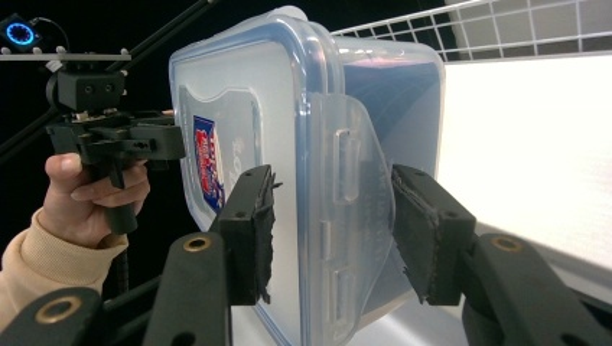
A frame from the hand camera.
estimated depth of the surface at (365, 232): 3.9 in
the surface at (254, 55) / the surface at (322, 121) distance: 2.1 in
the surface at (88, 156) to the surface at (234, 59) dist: 6.0 in
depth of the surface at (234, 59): 6.0 in
